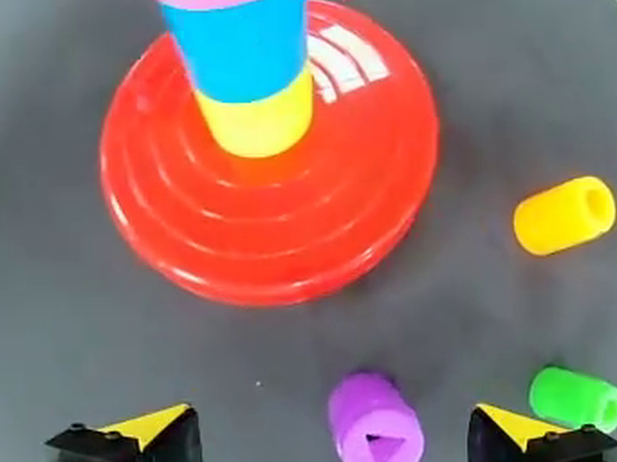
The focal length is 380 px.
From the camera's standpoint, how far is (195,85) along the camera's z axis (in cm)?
12.2

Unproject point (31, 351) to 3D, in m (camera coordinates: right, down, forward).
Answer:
(-0.166, 0.063, 0.174)

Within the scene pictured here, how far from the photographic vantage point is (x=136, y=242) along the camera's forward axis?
0.531 ft

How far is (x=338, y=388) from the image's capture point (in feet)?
0.540

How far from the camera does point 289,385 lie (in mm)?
170

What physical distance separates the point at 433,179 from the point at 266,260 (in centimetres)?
9.5

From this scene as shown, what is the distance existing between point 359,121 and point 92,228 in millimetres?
149

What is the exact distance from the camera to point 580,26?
21.5 centimetres

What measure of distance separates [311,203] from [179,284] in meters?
0.069

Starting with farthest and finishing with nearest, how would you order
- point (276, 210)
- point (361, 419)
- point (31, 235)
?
point (31, 235) > point (276, 210) > point (361, 419)

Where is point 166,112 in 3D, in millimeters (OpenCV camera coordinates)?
(-70, -59, 173)

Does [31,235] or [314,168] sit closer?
[314,168]

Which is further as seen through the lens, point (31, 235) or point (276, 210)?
point (31, 235)

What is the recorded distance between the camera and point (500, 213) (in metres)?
0.185

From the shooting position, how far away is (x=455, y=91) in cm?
19.9

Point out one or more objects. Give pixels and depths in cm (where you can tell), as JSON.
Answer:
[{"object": "tabletop", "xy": [11, 282]}, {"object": "purple cylinder", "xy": [376, 437], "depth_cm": 12.1}]

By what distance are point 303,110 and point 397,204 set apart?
0.057 meters

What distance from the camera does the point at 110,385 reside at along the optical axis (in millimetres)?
170
